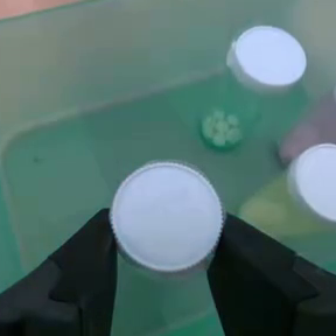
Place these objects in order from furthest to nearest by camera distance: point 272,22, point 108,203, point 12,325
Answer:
point 272,22
point 108,203
point 12,325

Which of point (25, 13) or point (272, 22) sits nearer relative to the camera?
point (25, 13)

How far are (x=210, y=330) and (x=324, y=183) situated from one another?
0.268 ft

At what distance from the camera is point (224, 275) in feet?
0.302

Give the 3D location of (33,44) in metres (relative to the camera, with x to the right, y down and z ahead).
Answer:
(-0.068, -0.062, 0.184)

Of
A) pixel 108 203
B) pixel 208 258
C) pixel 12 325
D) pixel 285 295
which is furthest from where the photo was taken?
pixel 108 203

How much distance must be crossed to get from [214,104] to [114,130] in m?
0.057

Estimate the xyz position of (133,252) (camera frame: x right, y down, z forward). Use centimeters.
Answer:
(-0.8, 1.9, 8.6)

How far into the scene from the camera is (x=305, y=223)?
0.428 ft

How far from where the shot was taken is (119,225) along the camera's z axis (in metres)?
0.088

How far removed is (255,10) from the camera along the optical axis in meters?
0.238

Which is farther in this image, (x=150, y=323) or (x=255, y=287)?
(x=150, y=323)

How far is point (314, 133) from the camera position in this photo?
0.551 feet

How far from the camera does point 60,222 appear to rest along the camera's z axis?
6.74 inches

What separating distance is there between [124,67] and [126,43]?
17 millimetres

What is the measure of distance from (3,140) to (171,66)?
0.099 metres

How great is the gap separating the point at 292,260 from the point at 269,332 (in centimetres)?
1.4

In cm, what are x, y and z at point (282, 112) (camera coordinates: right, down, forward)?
(6.2, -3.0, 21.3)

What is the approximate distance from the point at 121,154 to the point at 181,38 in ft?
0.269

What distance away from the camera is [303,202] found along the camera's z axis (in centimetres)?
12.7

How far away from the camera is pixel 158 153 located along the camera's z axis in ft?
0.629

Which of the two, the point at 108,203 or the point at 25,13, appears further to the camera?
the point at 25,13

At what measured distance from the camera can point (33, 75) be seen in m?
0.196
